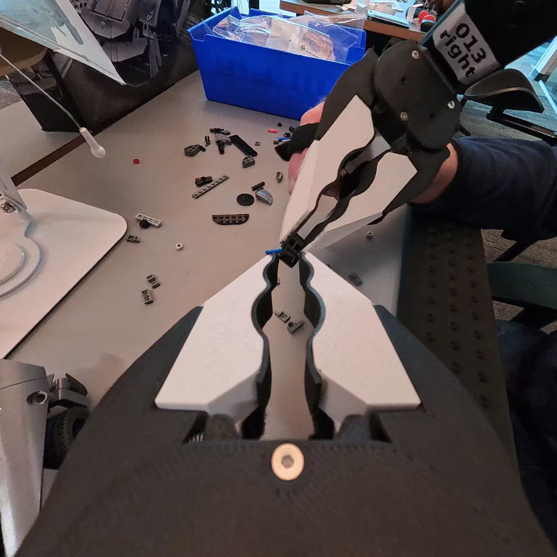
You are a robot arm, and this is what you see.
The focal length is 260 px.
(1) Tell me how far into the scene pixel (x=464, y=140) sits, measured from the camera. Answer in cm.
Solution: 28.0 centimetres
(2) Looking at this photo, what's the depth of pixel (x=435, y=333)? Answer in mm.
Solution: 242 millimetres
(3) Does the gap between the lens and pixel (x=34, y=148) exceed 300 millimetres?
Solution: yes
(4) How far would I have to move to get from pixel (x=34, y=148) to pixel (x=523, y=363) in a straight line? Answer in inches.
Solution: 29.9 inches
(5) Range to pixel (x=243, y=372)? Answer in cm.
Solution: 7.1 centimetres
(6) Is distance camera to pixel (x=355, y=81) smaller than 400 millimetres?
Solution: yes
